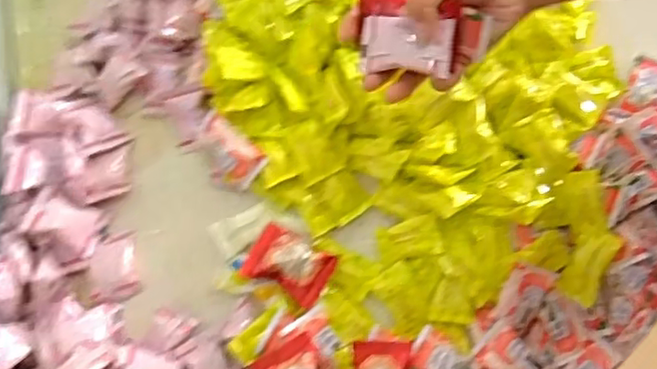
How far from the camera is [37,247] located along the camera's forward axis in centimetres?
63.8

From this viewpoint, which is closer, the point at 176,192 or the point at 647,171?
the point at 647,171

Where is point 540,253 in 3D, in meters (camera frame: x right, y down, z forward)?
(0.183, 0.062, 0.523)

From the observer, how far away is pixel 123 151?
0.66 meters

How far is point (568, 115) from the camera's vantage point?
54.0cm

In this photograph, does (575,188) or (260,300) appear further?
(260,300)

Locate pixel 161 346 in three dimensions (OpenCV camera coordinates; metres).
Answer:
(-0.137, 0.138, 0.598)

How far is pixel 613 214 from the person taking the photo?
509mm

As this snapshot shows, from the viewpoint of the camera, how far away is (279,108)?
24.50 inches

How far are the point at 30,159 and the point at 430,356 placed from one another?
1.308 ft

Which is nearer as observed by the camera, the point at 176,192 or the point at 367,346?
the point at 367,346

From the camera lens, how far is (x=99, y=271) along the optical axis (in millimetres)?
638

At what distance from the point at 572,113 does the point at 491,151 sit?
87 millimetres

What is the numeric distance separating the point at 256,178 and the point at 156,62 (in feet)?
0.52

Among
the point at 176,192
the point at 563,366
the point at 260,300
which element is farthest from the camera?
the point at 176,192

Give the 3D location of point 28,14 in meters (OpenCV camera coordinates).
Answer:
(-0.307, -0.183, 0.741)

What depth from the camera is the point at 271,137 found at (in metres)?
0.62

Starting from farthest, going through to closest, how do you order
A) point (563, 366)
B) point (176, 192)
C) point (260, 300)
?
1. point (176, 192)
2. point (260, 300)
3. point (563, 366)

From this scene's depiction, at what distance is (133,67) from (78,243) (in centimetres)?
17.3

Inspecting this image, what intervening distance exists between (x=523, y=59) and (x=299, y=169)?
9.20 inches

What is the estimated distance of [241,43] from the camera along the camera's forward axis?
639mm

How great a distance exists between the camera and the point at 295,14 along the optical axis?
611 millimetres

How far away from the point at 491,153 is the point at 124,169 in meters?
0.35
